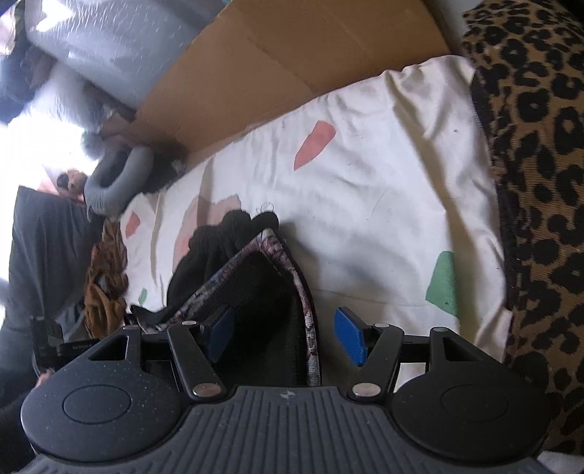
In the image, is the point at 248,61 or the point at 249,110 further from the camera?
the point at 249,110

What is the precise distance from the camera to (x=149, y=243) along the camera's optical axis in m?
0.58

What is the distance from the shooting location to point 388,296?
0.610 feet

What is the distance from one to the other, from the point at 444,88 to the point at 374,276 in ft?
0.65

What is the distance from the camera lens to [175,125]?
0.63m

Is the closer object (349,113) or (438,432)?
(438,432)

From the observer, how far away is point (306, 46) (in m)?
0.29

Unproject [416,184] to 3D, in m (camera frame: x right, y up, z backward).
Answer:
(0.102, 0.050, -0.195)

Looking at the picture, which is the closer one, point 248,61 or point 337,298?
point 337,298

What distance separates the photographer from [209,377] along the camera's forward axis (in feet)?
0.20

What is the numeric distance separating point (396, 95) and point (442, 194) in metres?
0.13

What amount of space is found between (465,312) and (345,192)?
0.16 meters

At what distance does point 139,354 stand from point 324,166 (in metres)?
0.27

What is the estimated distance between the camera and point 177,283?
0.32 meters

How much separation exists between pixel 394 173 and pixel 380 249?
7.4cm

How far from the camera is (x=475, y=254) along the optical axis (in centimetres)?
15.0

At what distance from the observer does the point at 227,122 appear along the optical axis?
550mm

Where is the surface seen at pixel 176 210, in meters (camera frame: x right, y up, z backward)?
(-0.244, 0.081, -0.551)

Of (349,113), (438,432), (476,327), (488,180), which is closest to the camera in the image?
(438,432)

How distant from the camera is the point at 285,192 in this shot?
326 mm

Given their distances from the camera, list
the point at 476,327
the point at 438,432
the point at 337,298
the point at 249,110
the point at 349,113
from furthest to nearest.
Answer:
the point at 249,110 → the point at 349,113 → the point at 337,298 → the point at 476,327 → the point at 438,432

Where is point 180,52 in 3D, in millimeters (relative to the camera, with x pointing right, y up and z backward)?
(-222, 403, -421)

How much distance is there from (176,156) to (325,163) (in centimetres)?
65.3
